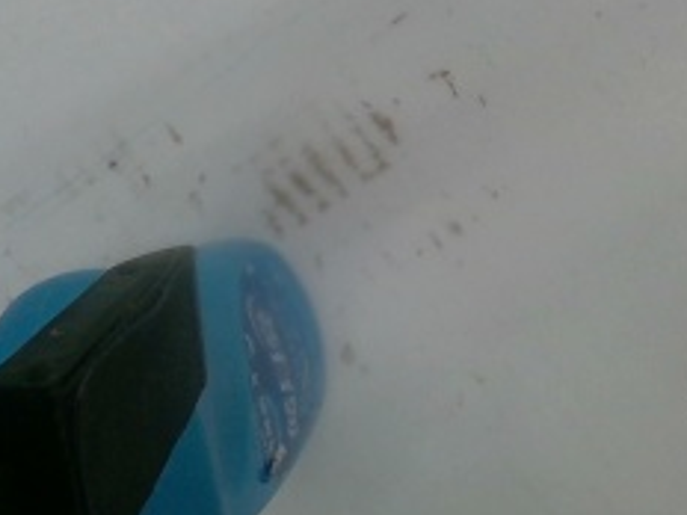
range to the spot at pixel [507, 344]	28.7 cm
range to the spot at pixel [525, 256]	28.3 cm
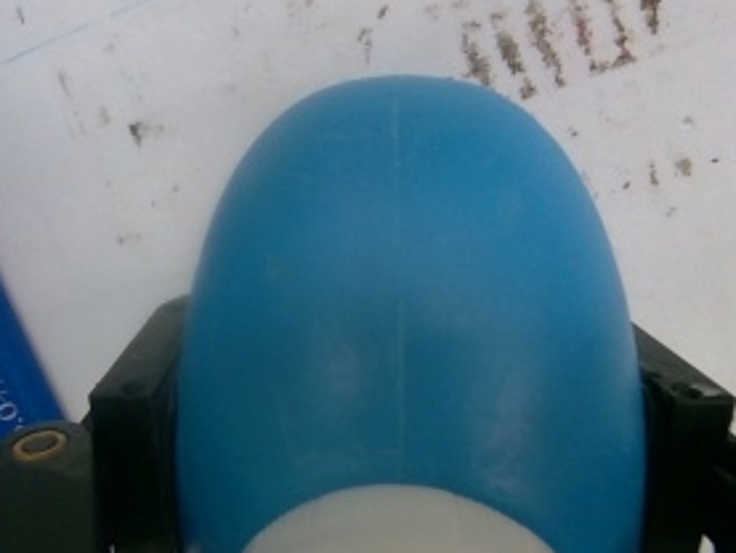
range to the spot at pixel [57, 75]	20.7 cm
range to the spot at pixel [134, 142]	21.2 cm
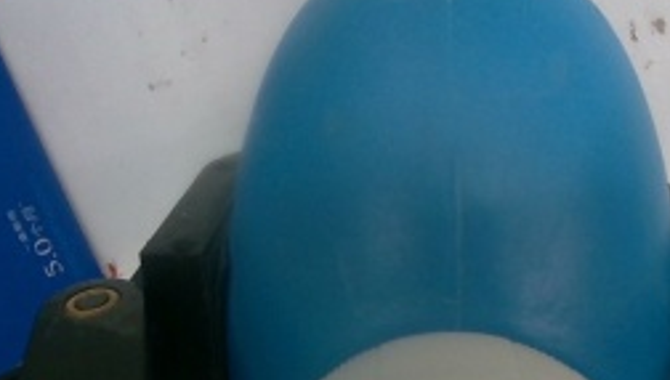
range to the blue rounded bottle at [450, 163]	6.8 cm
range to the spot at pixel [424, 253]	6.6 cm
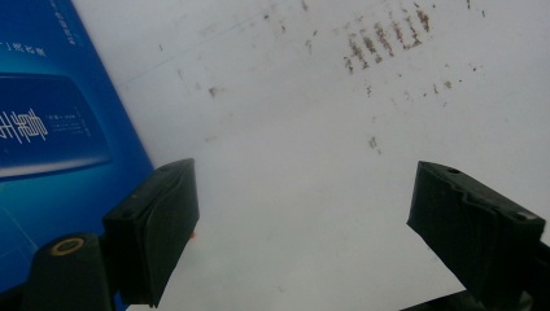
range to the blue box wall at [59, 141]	17.2 cm
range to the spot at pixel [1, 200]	13.1 cm
